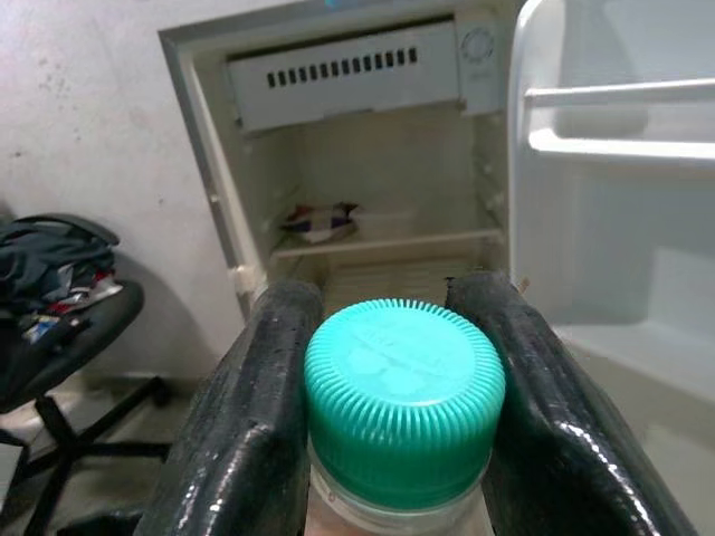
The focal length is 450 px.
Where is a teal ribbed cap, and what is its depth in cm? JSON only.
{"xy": [406, 379], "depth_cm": 6.5}
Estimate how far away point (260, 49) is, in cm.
65.9
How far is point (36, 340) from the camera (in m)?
0.95
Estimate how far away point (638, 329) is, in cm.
46.5
